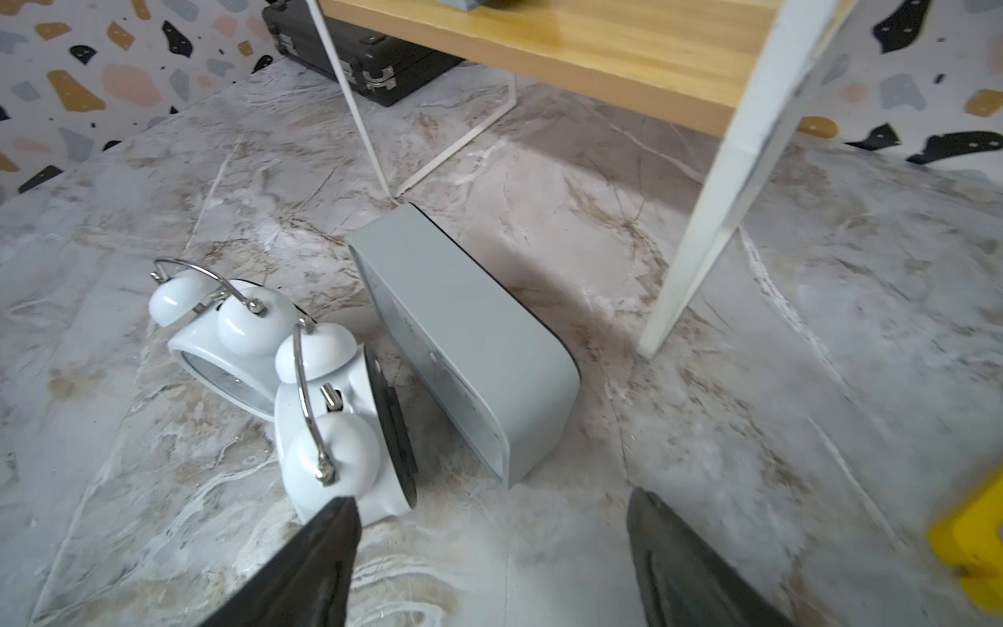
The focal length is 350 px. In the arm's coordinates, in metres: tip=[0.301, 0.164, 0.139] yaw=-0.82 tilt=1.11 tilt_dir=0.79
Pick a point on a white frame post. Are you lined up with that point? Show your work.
White frame post: at (789, 66)
Where the gripper would land, going straight down: (515, 553)
Gap right in the image ≈ 0.089 m
Gap up in the image ≈ 0.096 m
Image right, in the arm's axes = (cos(yaw), sin(yaw)) = (cos(-0.82), sin(-0.82)) = (0.682, -0.731)
Image up, in the arm's axes = (-sin(yaw), cos(yaw)) = (0.731, 0.682)
Move = gap right · image right + gap up · image up = 0.089 · (0.682, -0.731) + 0.096 · (0.731, 0.682) = (0.131, 0.000) m
New position = tip + move = (0.301, 0.164) + (0.131, 0.000) = (0.432, 0.164) m
Length of the move = √(0.131² + 0.000²) = 0.131 m
Lined up (within 0.02 m)? 0.131 ≥ 0.02, so no
